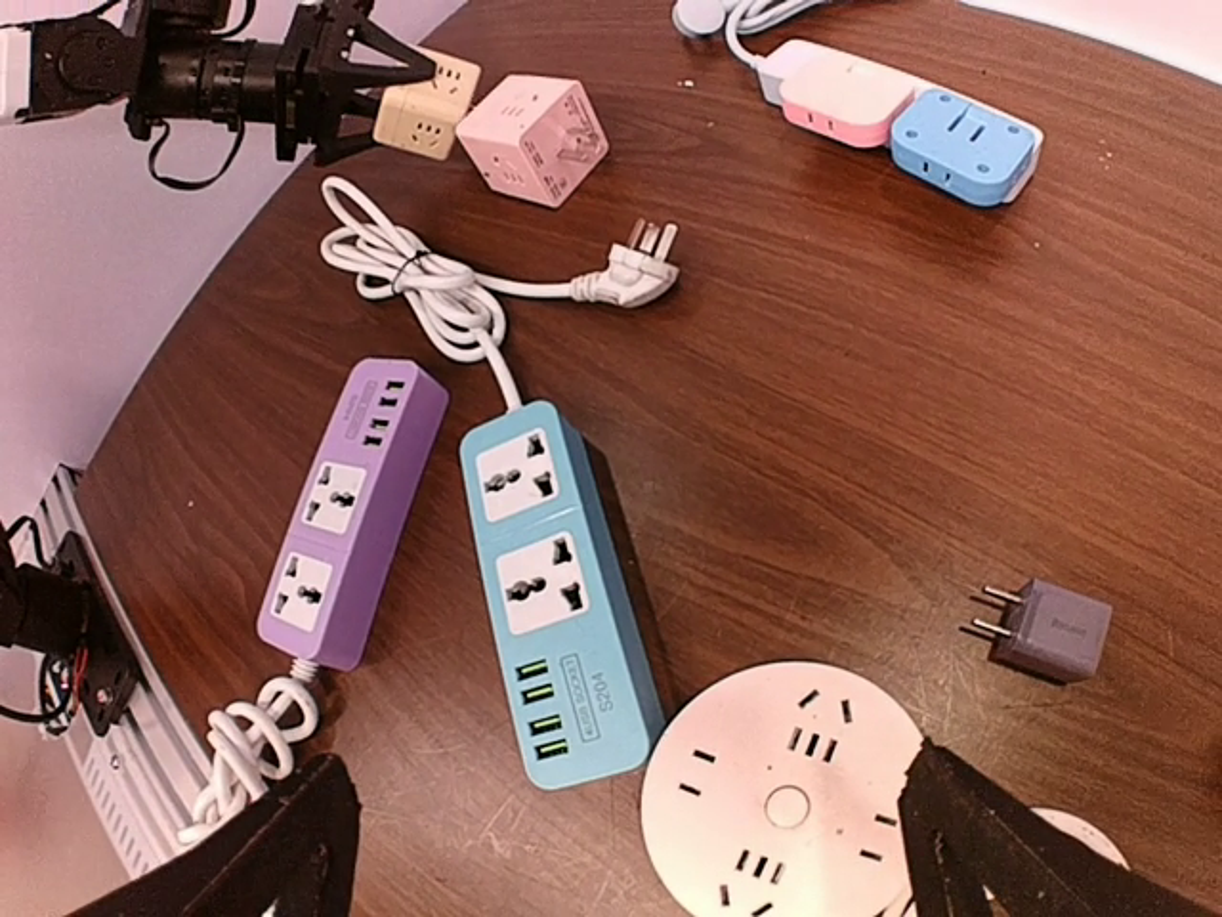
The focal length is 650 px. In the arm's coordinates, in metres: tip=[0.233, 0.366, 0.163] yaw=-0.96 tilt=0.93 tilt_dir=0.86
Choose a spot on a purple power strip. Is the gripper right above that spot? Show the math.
Purple power strip: at (333, 564)
Going straight down, the gripper lands at: (748, 776)
Error right in the image ≈ -0.184 m
Error up in the image ≈ 0.091 m
Image right, in the arm's axes = (cos(yaw), sin(yaw)) = (cos(-0.96), sin(-0.96)) = (0.574, -0.819)
Image up, in the arm's axes = (-sin(yaw), cos(yaw)) = (0.819, 0.574)
Move = error right · image right + error up · image up = -0.184 · (0.574, -0.819) + 0.091 · (0.819, 0.574) = (-0.031, 0.203) m
New position = tip + move = (0.233, 0.366) + (-0.031, 0.203) = (0.202, 0.569) m
Length of the move = √((-0.031)² + 0.203²) = 0.205 m
Lined up (within 0.02 m)? 0.205 ≥ 0.02, so no
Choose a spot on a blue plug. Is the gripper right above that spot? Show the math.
Blue plug: at (978, 153)
Going straight down, the gripper lands at: (748, 776)
Error right in the image ≈ 0.143 m
Error up in the image ≈ 0.243 m
Image right, in the arm's axes = (cos(yaw), sin(yaw)) = (cos(-0.96), sin(-0.96)) = (0.574, -0.819)
Image up, in the arm's axes = (-sin(yaw), cos(yaw)) = (0.819, 0.574)
Move = error right · image right + error up · image up = 0.143 · (0.574, -0.819) + 0.243 · (0.819, 0.574) = (0.281, 0.022) m
New position = tip + move = (0.233, 0.366) + (0.281, 0.022) = (0.514, 0.388) m
Length of the move = √(0.281² + 0.022²) = 0.282 m
Lined up (within 0.02 m)? 0.282 ≥ 0.02, so no
